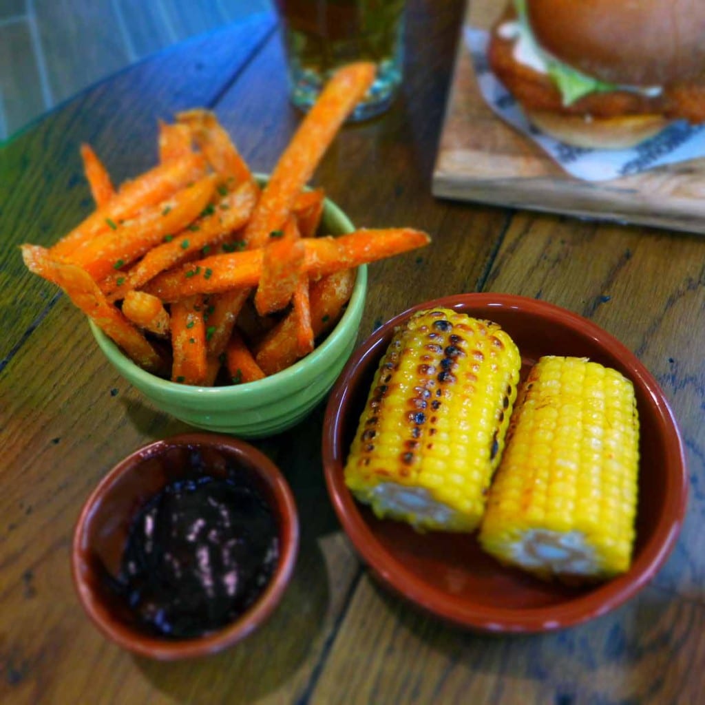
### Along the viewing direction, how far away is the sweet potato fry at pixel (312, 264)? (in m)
~0.368 m

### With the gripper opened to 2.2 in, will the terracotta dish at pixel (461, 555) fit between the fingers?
no

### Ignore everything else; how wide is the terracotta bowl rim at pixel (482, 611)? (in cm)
~13.6 cm

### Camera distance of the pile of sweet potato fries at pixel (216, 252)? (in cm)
~39.8 cm

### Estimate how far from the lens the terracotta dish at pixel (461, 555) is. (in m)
~0.377 m

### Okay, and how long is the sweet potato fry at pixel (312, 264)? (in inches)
~4.5 in

